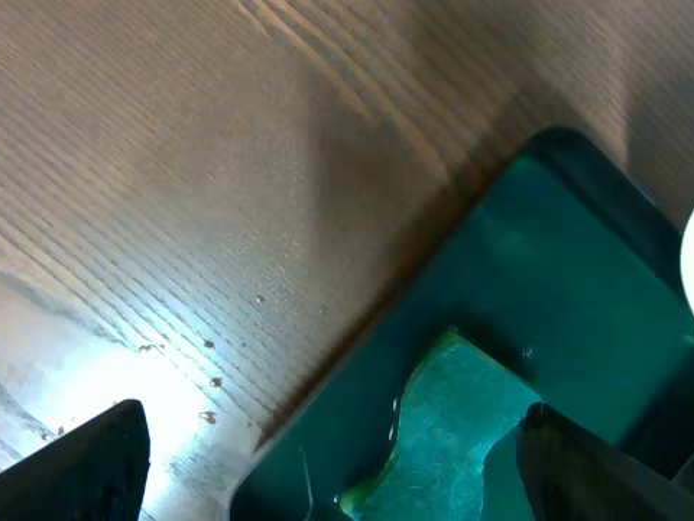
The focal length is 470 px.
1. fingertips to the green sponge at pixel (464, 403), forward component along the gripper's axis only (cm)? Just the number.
12.3
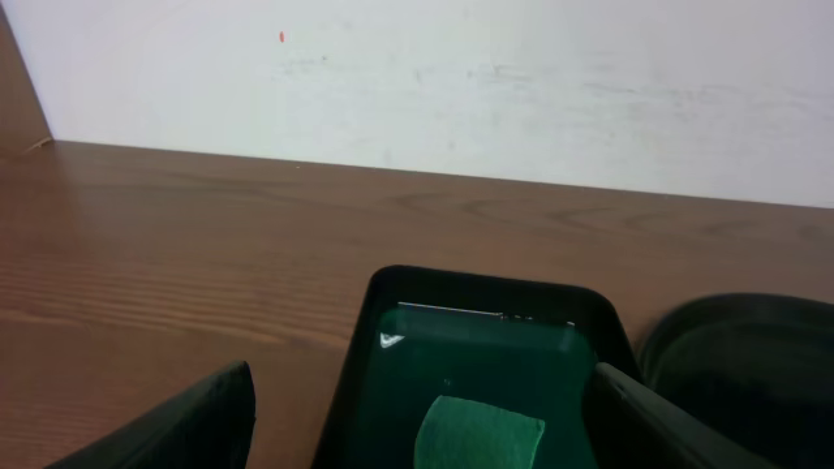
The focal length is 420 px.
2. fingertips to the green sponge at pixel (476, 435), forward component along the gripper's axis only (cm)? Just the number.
9.0
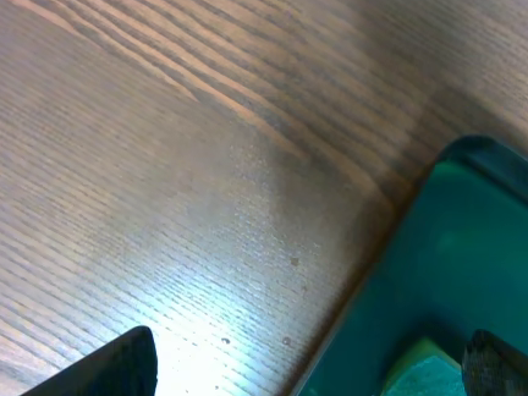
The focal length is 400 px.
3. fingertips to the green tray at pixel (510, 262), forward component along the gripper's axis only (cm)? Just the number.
14.0
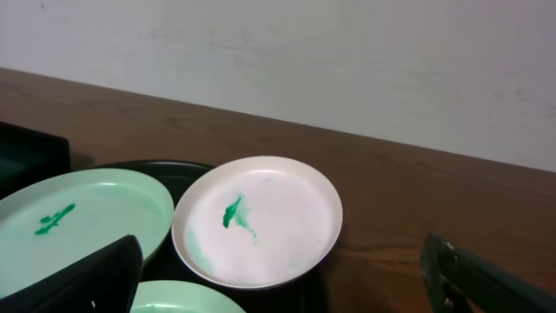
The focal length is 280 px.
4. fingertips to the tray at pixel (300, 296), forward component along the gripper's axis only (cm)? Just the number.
11.1
